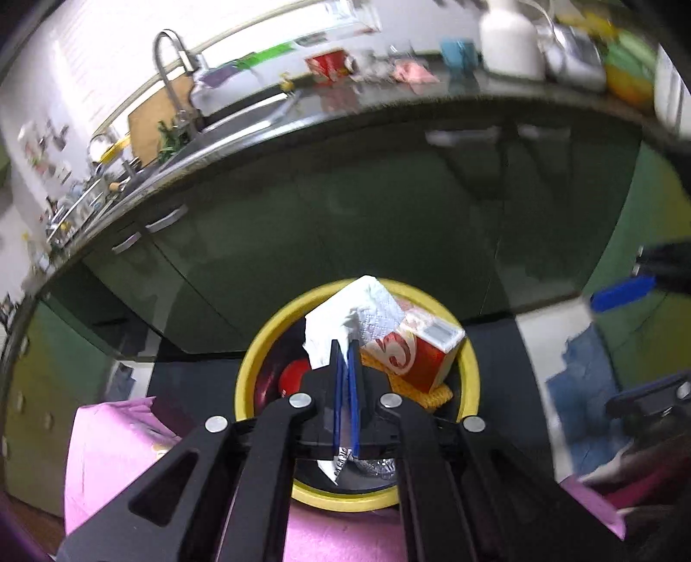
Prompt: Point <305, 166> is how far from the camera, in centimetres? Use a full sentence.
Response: Seen from the camera, point <305, 166> lies at a depth of 42.4 centimetres.

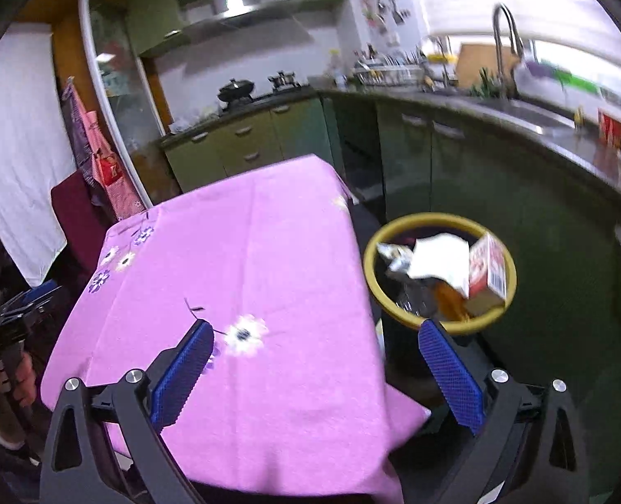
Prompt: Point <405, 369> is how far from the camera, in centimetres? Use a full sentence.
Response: Seen from the camera, point <405, 369> lies at a depth of 44.6 centimetres.

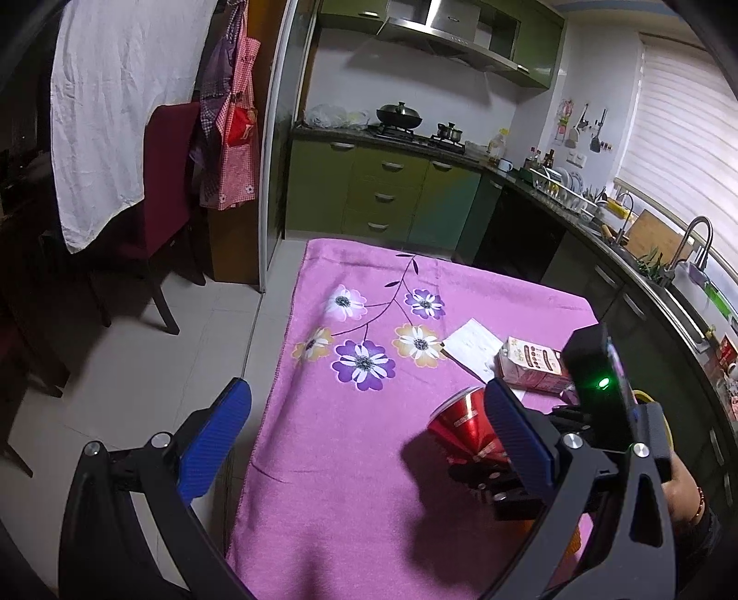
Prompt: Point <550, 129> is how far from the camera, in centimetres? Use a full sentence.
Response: Seen from the camera, point <550, 129> lies at a depth of 152.7 centimetres.

